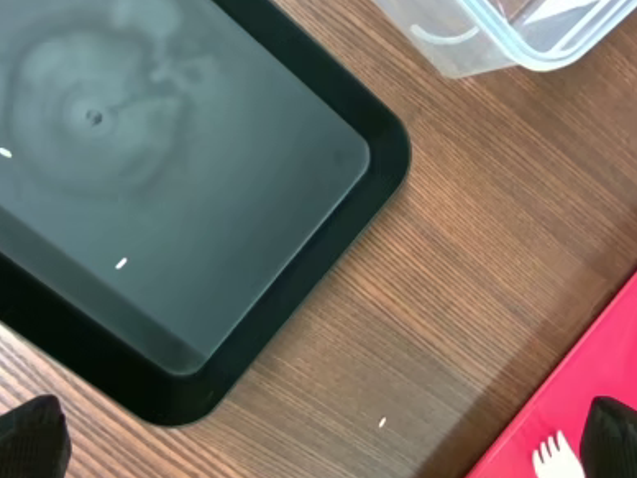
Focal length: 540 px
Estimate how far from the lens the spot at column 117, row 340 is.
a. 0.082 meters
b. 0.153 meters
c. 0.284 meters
c
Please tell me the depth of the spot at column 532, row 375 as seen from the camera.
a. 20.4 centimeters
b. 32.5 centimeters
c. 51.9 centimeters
b
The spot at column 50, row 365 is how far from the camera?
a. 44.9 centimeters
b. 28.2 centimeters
b
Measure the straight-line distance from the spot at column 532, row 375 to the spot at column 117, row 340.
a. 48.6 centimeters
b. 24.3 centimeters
b
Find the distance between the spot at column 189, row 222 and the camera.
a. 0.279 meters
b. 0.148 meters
a
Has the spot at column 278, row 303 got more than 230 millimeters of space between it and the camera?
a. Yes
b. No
a
